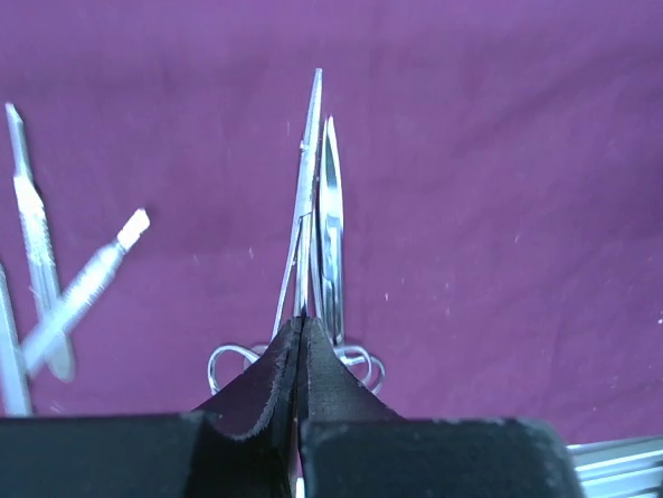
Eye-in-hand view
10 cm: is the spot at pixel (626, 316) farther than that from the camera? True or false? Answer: True
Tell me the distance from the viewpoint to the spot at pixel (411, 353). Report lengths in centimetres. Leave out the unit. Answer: 25.2
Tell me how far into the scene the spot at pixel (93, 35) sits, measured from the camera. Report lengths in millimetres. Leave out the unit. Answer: 167
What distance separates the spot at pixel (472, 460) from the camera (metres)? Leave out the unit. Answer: 0.032
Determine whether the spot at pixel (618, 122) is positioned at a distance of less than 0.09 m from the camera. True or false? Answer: False
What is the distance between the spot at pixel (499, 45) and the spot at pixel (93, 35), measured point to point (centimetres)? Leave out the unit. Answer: 16.7
